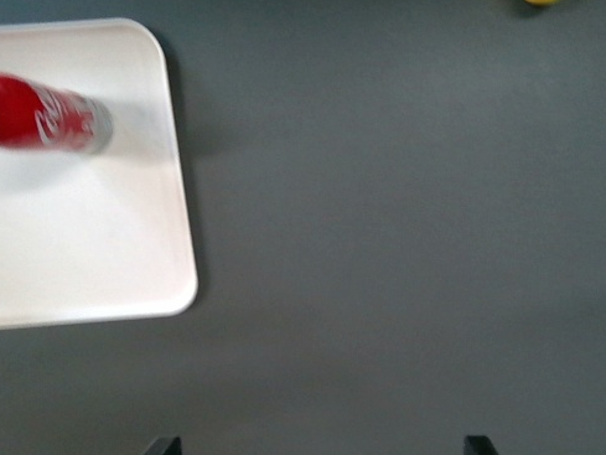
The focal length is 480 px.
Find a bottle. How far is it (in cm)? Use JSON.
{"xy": [10, 112], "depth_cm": 30.9}
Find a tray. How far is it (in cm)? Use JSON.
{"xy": [60, 237], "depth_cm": 45.2}
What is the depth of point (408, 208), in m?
0.461
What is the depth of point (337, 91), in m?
0.436
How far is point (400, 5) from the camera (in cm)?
42.2
